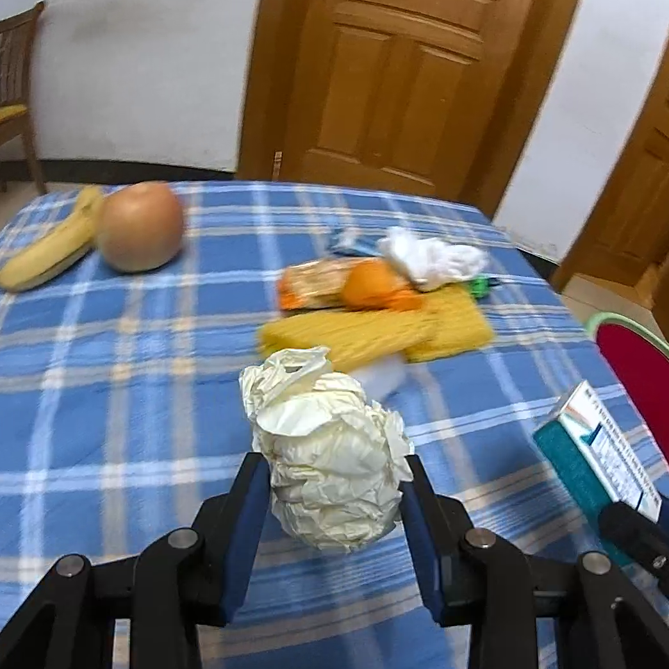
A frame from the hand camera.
### Measure longest side of the white pouch @ (336, 452).
1: 6.5 cm
2: 41.2 cm
3: 12.0 cm
4: 22.3 cm
1

### Does the white pouch @ (336, 452) stretch wider than 7.1 cm?
1: Yes
2: No
2

### Which sits further from the lens, the banana @ (66, 244) or the white pouch @ (336, 452)?
1: the banana
2: the white pouch
1

